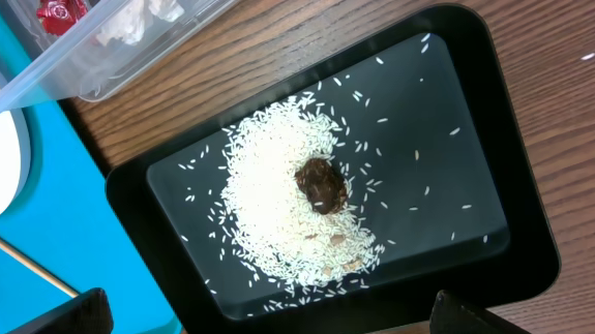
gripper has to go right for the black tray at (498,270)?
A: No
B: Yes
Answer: B
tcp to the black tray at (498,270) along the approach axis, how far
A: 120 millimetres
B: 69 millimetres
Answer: A
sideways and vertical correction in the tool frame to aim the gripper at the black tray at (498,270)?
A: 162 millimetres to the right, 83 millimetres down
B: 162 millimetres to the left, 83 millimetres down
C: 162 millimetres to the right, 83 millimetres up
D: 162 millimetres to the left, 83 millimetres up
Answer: A
